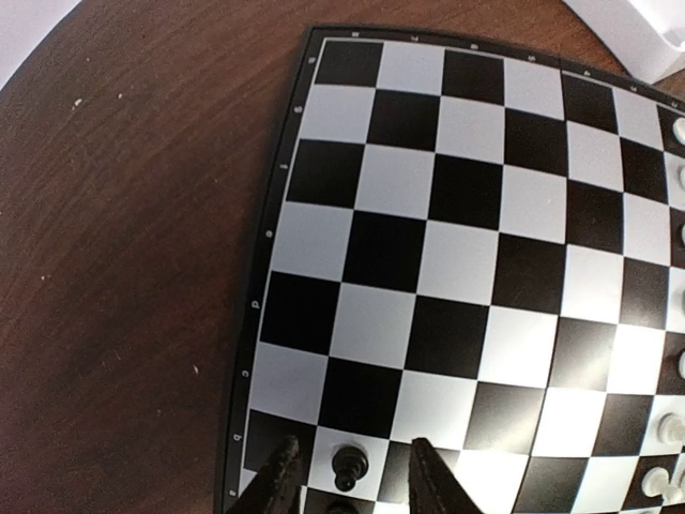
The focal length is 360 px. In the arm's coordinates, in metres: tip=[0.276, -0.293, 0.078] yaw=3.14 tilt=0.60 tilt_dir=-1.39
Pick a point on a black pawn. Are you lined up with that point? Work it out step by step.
Black pawn: at (350, 463)
Going straight down, the gripper lands at: (370, 413)
Gap right in the picture ≈ -0.008 m
Gap up in the picture ≈ -0.021 m
Picture right, in the arm's axes = (cos(yaw), sin(yaw)) = (cos(3.14), sin(3.14)) = (-1.000, 0.002)
Picture up, in the arm's axes = (-sin(yaw), cos(yaw)) = (-0.002, -1.000)
Move = gap right * picture right + gap up * picture up = -0.008 * (-1.000, 0.002) + (-0.021) * (-0.002, -1.000) = (0.008, 0.021) m
Goal = tip + move = (0.276, -0.293) + (0.008, 0.021) = (0.284, -0.272) m
Length of the move = sqrt(0.008^2 + 0.021^2) = 0.022 m
Lined up (within 0.02 m)? 0.022 >= 0.02, so no
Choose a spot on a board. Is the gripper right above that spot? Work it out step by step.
Board: at (467, 281)
Going straight down, the gripper lands at: (370, 413)
Gap right in the picture ≈ 0.040 m
Gap up in the picture ≈ 0.055 m
Picture right, in the arm's axes = (cos(yaw), sin(yaw)) = (cos(3.14), sin(3.14)) = (-1.000, 0.002)
Picture up, in the arm's axes = (-sin(yaw), cos(yaw)) = (-0.002, -1.000)
Move = gap right * picture right + gap up * picture up = 0.040 * (-1.000, 0.002) + 0.055 * (-0.002, -1.000) = (-0.040, -0.055) m
Goal = tip + move = (0.276, -0.293) + (-0.040, -0.055) = (0.236, -0.348) m
Length of the move = sqrt((-0.040)^2 + (-0.055)^2) = 0.068 m
Lined up (within 0.02 m)? 0.068 >= 0.02, so no
